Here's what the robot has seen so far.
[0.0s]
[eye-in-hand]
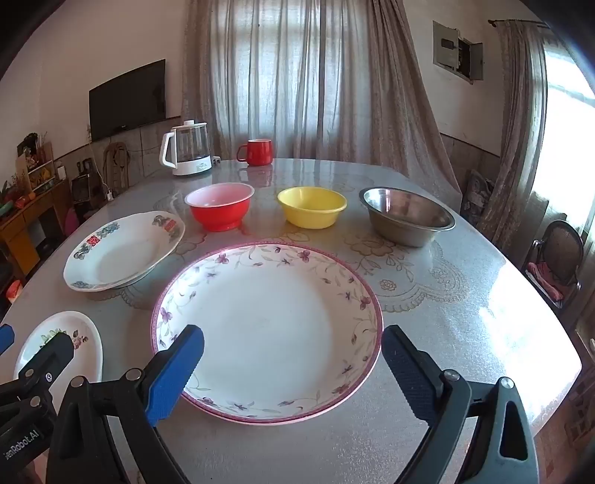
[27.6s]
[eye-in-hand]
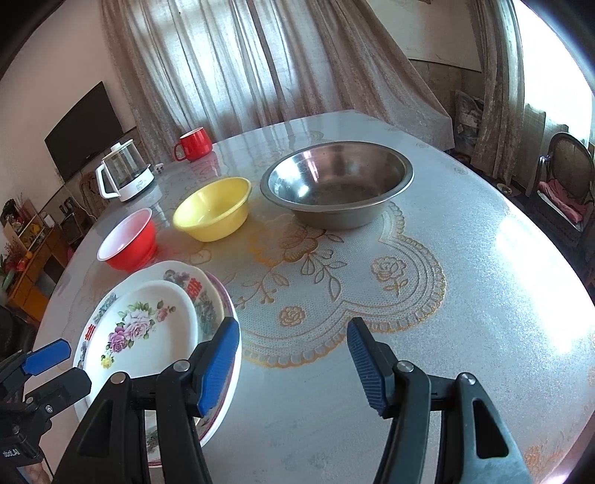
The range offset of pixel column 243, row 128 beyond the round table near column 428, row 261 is fifty-three inches.
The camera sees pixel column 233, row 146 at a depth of twenty-three inches.
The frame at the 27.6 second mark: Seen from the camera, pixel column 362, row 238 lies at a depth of nine inches.
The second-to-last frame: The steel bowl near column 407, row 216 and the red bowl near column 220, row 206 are thirteen inches apart.
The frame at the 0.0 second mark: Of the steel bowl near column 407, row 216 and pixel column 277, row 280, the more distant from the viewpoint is the steel bowl near column 407, row 216.
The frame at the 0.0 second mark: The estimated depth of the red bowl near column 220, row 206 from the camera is twelve inches.
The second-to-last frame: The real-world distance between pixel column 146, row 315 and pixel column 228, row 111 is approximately seventy-four inches.
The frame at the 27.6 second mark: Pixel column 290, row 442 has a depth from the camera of five inches.
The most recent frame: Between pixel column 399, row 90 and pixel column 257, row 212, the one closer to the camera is pixel column 257, row 212.
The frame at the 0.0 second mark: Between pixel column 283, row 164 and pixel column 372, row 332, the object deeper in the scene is pixel column 283, row 164.
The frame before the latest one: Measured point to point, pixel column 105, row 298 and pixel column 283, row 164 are twenty-six inches apart.
